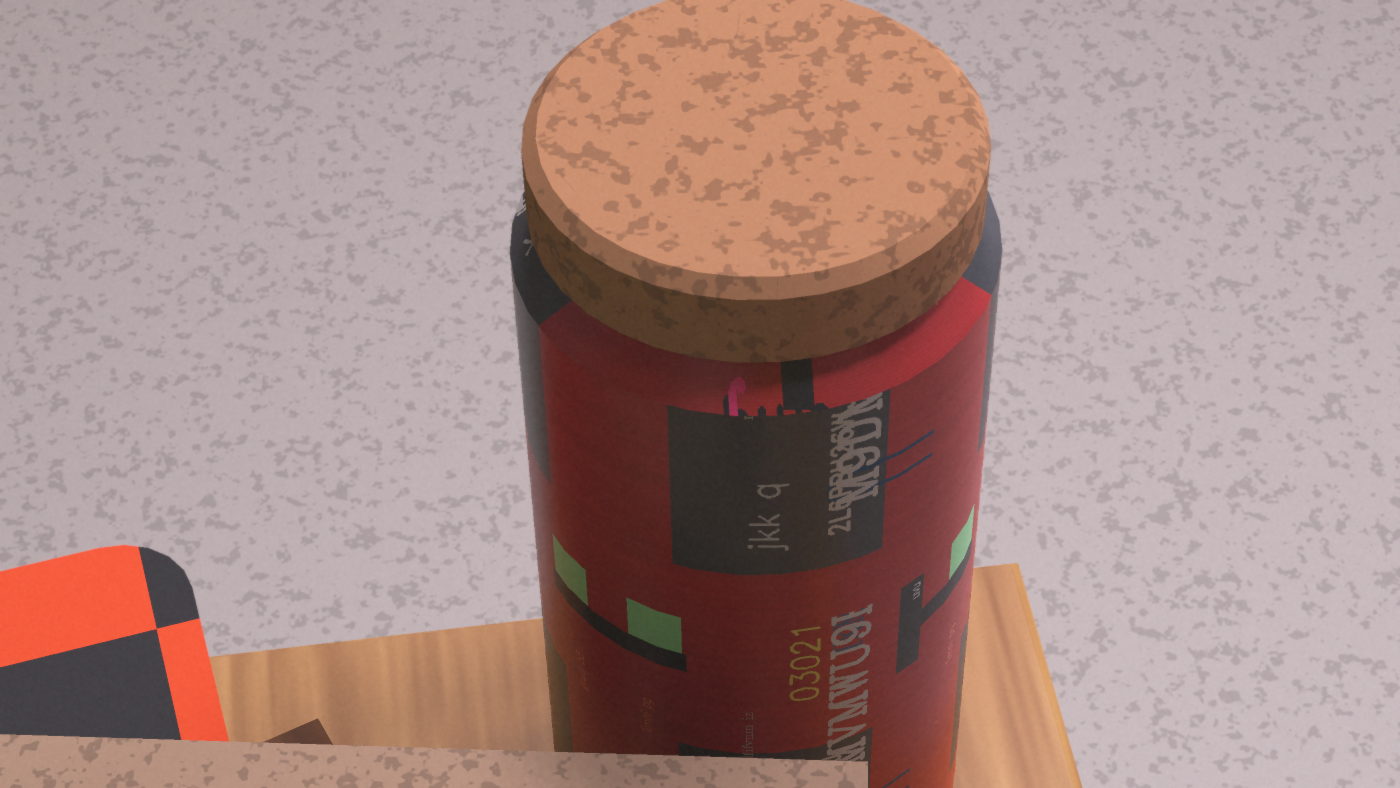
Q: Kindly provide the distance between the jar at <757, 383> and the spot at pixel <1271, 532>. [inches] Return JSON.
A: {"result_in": 46.1}
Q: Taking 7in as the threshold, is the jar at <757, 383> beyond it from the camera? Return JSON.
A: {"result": true}
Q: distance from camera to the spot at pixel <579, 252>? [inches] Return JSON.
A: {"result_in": 13.4}
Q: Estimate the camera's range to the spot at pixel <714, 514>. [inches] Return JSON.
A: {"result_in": 14.1}
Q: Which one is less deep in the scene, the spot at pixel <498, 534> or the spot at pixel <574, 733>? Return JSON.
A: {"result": "spot at pixel <574, 733>"}
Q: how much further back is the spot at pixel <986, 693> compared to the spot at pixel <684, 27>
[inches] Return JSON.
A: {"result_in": 4.1}
